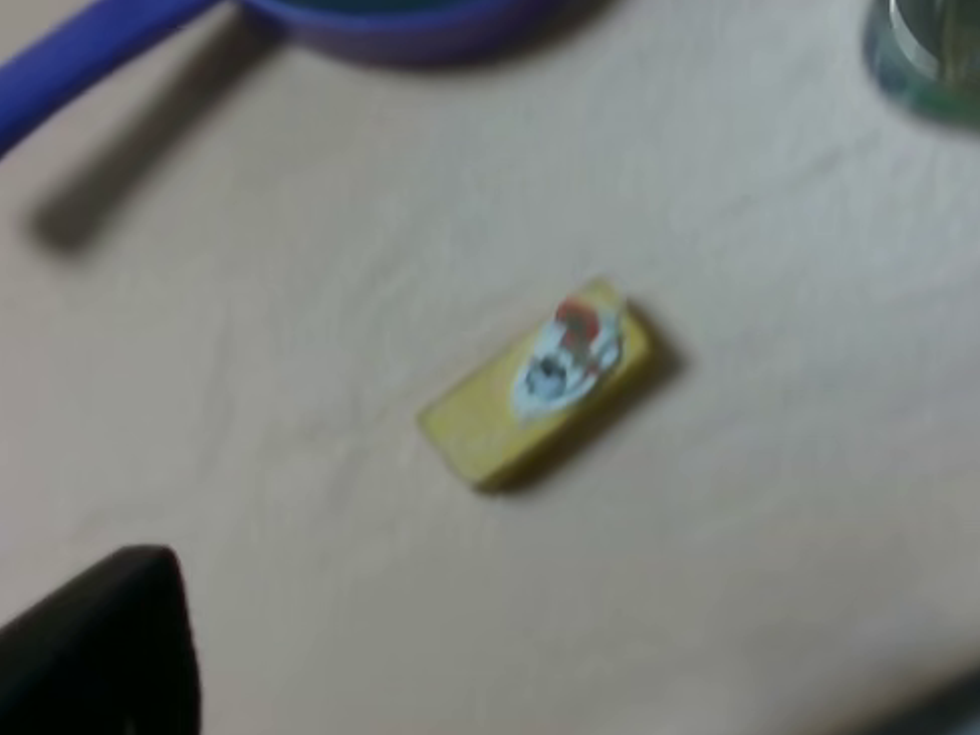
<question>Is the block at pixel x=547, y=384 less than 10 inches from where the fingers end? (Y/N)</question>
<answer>Y</answer>
